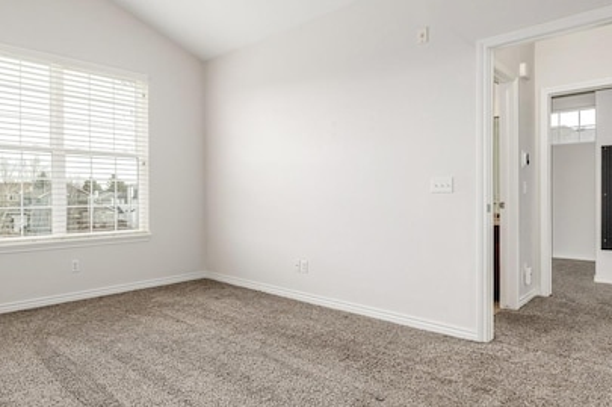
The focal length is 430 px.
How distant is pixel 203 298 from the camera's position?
4322 mm

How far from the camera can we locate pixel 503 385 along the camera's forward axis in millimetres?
2437

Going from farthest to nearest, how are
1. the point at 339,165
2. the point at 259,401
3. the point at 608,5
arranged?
the point at 339,165
the point at 608,5
the point at 259,401

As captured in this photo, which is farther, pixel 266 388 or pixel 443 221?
pixel 443 221

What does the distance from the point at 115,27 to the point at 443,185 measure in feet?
12.2

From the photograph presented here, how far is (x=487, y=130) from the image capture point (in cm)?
311

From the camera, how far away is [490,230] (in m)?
3.13

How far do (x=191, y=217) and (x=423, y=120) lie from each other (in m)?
3.09

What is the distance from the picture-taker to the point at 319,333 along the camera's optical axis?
3281mm

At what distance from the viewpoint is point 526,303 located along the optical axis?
4.27 m

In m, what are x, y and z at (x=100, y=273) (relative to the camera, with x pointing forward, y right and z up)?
(4.41, -2.17, -0.73)

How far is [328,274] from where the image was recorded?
13.4 ft

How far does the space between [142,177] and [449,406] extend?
12.8 ft

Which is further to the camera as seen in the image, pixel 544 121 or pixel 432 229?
pixel 544 121

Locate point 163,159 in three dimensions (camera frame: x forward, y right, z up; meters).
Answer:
(4.95, -1.68, 0.51)

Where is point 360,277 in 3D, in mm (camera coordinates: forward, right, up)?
(3837, 466, -652)

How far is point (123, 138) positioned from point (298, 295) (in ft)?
8.46

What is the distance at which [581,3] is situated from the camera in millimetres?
2720

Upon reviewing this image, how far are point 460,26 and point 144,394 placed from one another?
3181 millimetres

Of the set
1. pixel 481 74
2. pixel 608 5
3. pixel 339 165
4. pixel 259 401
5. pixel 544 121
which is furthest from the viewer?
pixel 544 121

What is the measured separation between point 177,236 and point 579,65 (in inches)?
188

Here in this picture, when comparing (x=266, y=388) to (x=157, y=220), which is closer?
(x=266, y=388)

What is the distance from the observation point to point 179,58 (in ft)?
16.7
